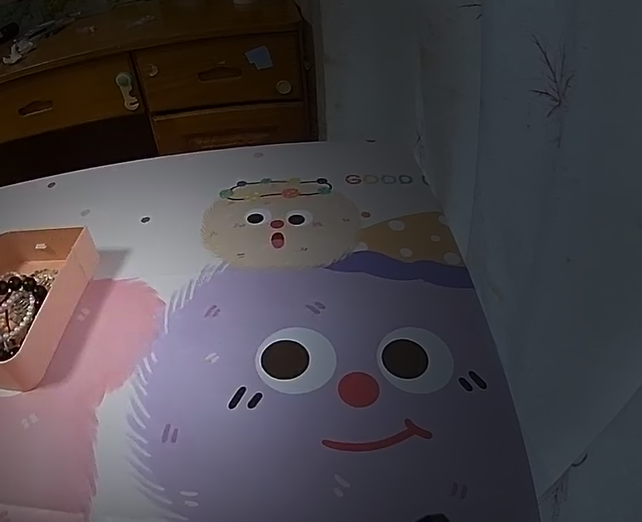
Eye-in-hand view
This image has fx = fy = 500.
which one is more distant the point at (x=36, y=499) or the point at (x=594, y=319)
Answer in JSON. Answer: {"result": "point at (x=36, y=499)"}
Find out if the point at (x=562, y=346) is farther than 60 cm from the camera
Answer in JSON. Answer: {"result": false}
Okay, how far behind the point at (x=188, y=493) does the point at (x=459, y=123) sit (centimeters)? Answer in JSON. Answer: {"result_cm": 16.8}
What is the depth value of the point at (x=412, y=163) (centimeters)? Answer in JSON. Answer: {"result_cm": 63.8}
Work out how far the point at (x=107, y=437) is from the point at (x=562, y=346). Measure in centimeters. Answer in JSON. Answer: {"result_cm": 34.4}
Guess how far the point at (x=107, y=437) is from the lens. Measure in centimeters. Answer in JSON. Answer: {"result_cm": 34.6}
